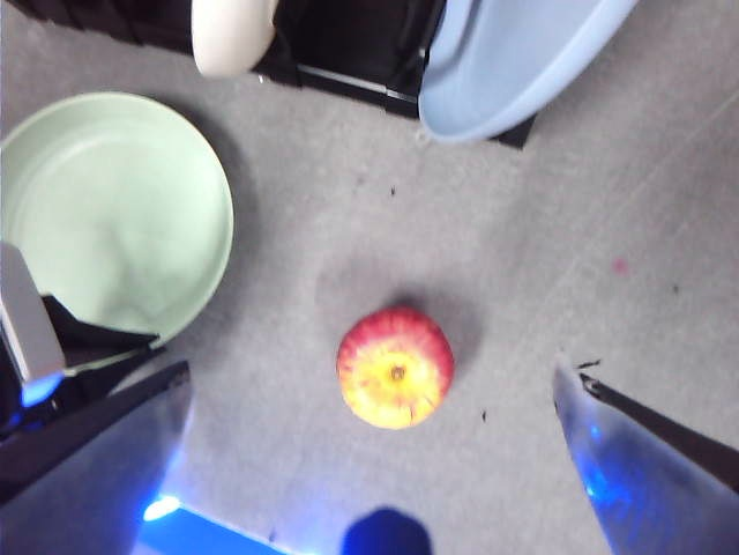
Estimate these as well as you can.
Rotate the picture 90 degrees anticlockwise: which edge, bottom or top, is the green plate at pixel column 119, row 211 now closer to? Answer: bottom
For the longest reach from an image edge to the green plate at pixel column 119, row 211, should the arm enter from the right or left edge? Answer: right
